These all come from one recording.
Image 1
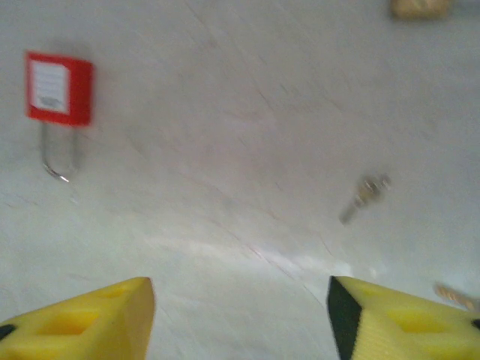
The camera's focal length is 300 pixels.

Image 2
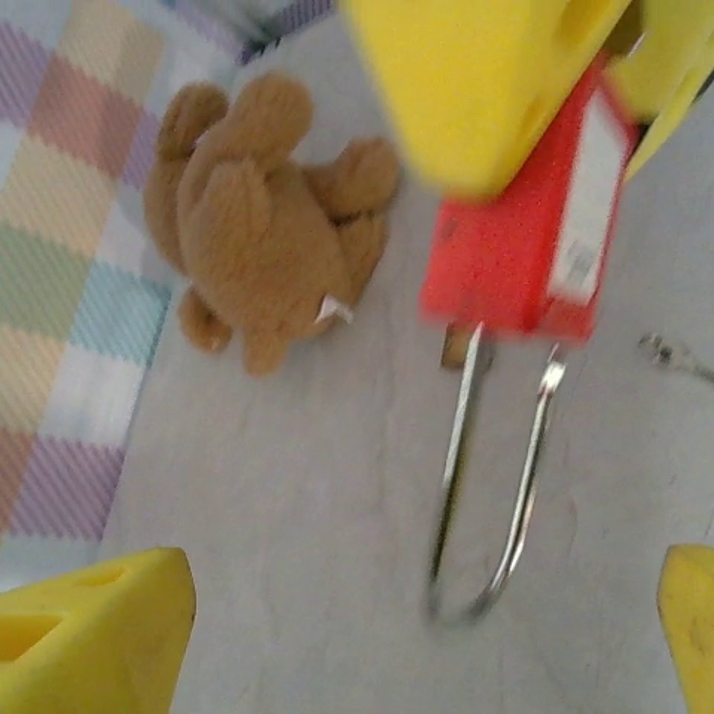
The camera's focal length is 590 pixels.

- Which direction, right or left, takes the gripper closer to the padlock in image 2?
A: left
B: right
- B
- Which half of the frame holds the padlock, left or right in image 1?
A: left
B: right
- A
